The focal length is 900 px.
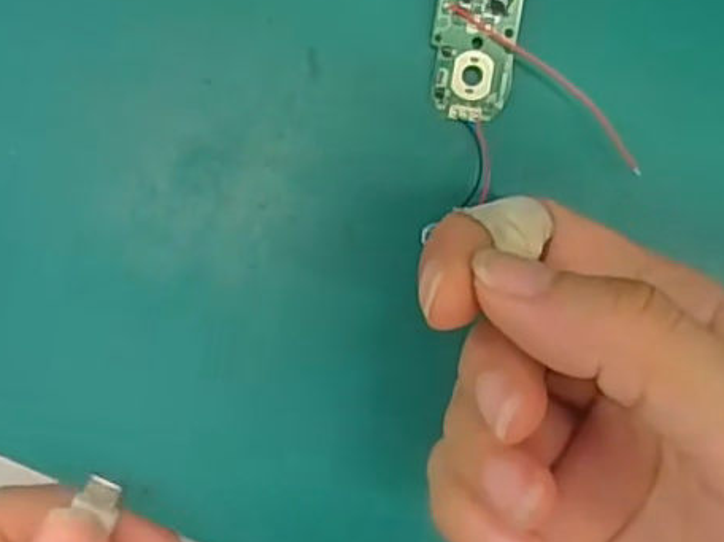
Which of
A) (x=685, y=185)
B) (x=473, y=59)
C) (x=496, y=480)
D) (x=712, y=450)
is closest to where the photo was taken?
(x=712, y=450)

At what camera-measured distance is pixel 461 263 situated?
6.37 inches

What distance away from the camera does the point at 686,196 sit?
1.122ft

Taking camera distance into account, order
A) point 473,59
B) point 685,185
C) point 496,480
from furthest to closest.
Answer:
1. point 685,185
2. point 473,59
3. point 496,480

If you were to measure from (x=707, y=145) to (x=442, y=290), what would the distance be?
22.1cm

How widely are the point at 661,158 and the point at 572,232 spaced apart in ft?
0.611

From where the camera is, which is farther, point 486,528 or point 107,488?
point 107,488

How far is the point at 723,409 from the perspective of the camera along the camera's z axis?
14.4cm

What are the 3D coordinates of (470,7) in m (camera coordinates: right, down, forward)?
(0.025, -0.061, 0.206)

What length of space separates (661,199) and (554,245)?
0.181 metres

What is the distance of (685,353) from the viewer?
0.477ft

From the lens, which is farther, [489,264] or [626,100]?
[626,100]

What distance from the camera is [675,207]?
343 millimetres

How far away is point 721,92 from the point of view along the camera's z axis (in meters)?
0.338

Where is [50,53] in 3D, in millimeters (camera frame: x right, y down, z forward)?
(-73, -51, 214)

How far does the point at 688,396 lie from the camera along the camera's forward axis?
145mm

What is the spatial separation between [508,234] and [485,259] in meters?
0.018

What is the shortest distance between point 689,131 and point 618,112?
30 millimetres

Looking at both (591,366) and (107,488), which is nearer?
(591,366)

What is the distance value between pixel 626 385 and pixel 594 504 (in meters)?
0.047

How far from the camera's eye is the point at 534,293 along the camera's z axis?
0.510ft

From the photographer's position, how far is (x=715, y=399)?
14.4cm

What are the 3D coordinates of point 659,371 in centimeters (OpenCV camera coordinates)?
(4.9, 1.6, 14.7)
